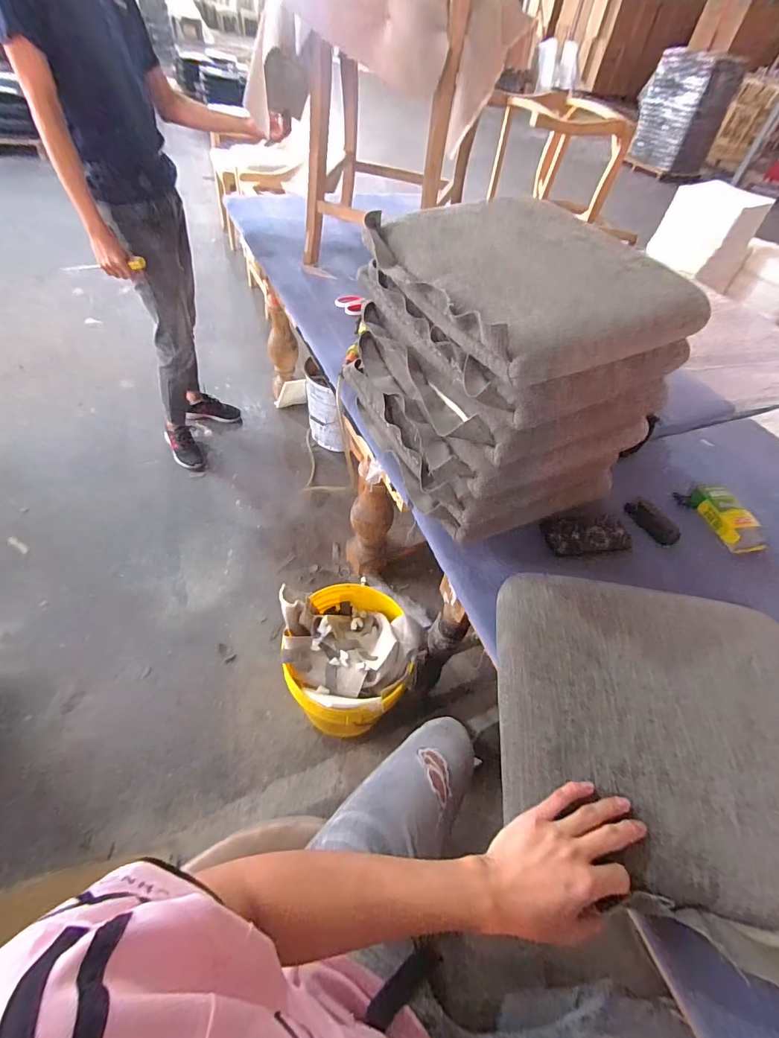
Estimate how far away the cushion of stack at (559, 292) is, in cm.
63.2
